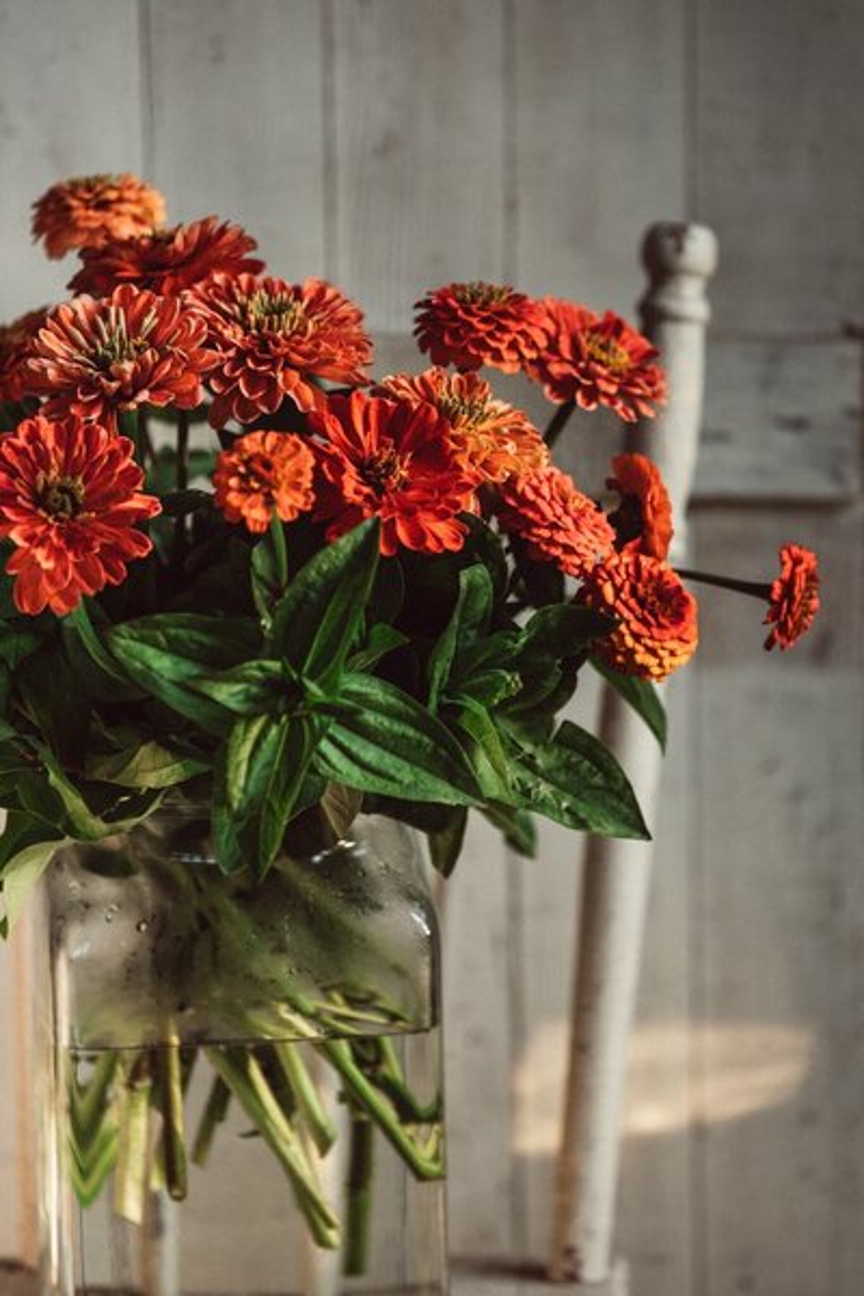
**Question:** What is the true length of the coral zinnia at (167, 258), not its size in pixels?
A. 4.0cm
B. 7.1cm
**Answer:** B

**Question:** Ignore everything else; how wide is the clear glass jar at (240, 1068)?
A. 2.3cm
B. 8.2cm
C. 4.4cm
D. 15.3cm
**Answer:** D

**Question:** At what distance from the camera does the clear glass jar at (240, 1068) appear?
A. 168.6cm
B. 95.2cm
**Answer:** B

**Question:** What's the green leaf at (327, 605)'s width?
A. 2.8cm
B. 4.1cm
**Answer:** A

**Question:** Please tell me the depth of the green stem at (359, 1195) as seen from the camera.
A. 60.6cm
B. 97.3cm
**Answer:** B

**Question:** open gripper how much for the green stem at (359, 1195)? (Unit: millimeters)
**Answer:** 9mm

